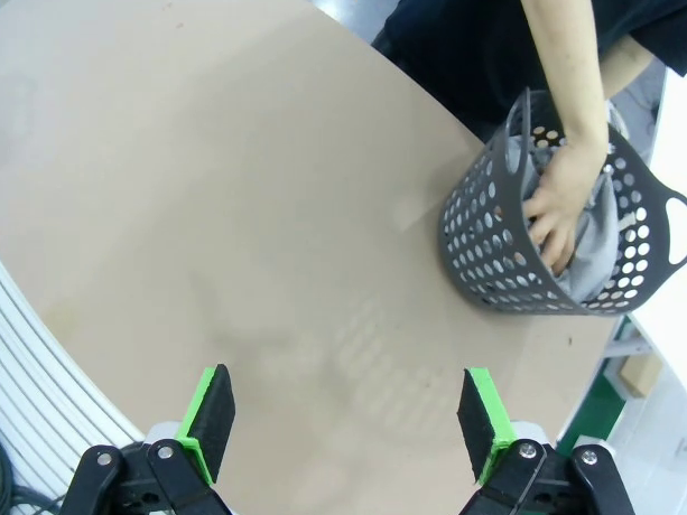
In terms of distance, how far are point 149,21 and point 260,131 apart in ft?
0.90

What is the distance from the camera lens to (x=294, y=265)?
1.523 feet

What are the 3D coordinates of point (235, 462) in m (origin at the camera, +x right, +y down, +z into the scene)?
(-0.119, 0.225, 0.398)

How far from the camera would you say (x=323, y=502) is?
0.41 meters

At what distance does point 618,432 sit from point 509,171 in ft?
5.17

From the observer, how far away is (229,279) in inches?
17.48

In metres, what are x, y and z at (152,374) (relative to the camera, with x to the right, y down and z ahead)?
(-0.208, 0.127, 0.400)

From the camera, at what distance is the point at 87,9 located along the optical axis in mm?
481

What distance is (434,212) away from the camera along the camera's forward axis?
20.58 inches

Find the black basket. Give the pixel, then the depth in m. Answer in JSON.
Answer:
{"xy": [493, 253], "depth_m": 0.376}

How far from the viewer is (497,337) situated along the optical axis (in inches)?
19.77

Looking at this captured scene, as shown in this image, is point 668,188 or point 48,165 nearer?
point 668,188

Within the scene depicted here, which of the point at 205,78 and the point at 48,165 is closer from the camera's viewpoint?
the point at 48,165

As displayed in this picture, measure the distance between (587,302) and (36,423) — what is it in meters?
0.79

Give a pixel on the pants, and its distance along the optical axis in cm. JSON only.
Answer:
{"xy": [603, 247], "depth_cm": 41.2}

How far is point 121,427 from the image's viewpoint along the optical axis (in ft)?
1.60

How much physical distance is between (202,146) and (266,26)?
0.23 metres

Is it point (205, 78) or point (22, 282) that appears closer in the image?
point (22, 282)

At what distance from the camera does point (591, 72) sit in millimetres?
329
